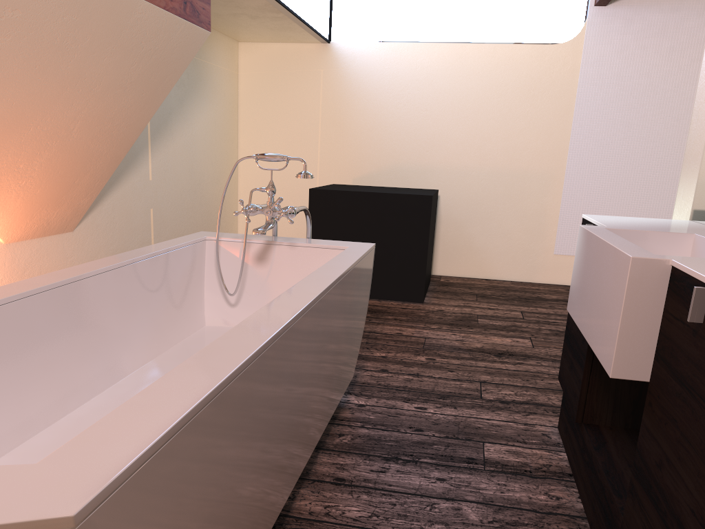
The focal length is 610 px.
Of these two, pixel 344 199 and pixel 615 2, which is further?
pixel 615 2

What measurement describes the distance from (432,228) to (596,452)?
116 inches

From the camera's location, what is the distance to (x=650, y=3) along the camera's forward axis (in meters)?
4.67

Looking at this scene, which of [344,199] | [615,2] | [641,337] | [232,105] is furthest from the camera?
[232,105]

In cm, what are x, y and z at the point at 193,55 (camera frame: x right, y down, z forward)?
(-76, -112, 294)

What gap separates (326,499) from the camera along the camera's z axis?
188 centimetres

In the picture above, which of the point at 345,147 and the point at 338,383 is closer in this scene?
the point at 338,383

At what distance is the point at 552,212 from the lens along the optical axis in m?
5.11

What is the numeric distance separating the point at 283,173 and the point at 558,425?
371cm

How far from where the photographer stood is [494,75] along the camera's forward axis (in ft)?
16.3

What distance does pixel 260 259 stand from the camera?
258 centimetres

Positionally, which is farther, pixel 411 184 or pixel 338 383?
pixel 411 184

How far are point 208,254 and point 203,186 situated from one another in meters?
2.40

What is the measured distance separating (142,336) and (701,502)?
1719mm

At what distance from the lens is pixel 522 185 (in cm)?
511

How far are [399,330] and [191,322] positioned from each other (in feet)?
5.01

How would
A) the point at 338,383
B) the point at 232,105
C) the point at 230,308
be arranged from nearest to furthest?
1. the point at 338,383
2. the point at 230,308
3. the point at 232,105

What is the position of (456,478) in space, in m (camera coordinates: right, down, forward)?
(0.34, 0.63, 2.03)

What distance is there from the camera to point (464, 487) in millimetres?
1976

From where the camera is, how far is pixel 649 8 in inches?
184

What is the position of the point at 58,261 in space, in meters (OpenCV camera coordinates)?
(-1.53, -0.14, 3.18)

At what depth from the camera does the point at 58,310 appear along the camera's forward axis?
1.67 metres

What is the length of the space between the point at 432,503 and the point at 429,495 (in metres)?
0.04
